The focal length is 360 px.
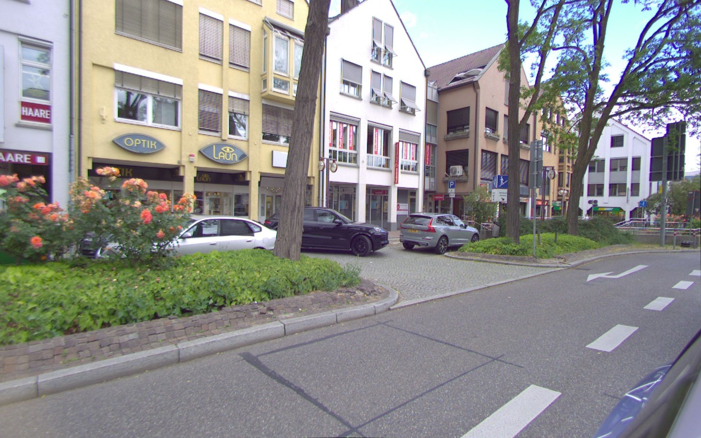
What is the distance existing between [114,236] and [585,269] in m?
11.7

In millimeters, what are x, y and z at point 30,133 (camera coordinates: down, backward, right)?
(-2797, -12881, -11201)

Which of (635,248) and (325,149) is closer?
(635,248)

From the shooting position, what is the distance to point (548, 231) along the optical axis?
17350 millimetres

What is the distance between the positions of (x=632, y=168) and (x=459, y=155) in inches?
1282

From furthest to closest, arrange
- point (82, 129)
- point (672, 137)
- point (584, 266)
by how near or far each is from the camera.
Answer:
1. point (672, 137)
2. point (82, 129)
3. point (584, 266)

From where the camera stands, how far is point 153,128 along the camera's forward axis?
15518 millimetres

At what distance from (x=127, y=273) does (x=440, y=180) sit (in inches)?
1117

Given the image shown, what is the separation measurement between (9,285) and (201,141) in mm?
13627

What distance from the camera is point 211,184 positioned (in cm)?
1960

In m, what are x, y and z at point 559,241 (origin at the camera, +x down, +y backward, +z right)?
(1.04, -14.79, 8.71)

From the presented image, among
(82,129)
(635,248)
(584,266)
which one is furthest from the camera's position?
(635,248)

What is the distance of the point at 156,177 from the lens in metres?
17.8

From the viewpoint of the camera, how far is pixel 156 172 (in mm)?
17648

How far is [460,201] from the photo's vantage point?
112ft

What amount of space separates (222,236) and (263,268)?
3.83 meters

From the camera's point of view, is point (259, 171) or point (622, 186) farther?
point (622, 186)

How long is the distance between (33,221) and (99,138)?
11.0 m

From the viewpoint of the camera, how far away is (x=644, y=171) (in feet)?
158

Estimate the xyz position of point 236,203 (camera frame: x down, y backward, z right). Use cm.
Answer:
(-65, -2212, -666)

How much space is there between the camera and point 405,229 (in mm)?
15551

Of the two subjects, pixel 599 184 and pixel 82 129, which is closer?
pixel 82 129

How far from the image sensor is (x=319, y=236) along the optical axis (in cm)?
1326
